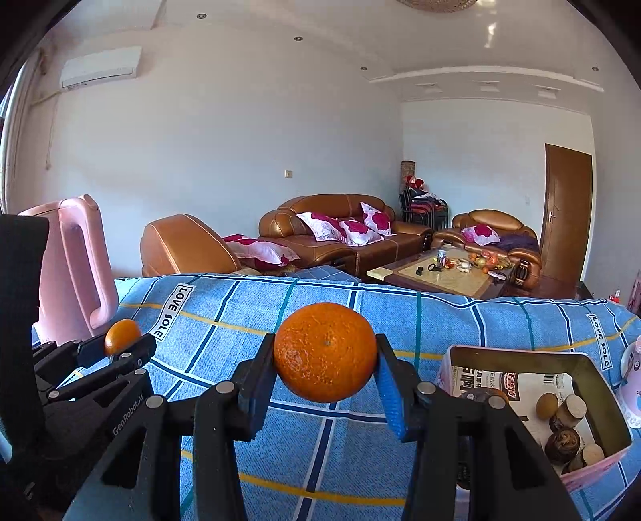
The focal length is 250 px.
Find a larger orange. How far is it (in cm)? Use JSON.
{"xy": [325, 351], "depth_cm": 9.1}
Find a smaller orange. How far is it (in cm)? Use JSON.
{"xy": [121, 335], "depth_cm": 13.1}
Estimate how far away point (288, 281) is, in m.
0.315
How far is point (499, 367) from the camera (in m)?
0.195
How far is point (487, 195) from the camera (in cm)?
309.9
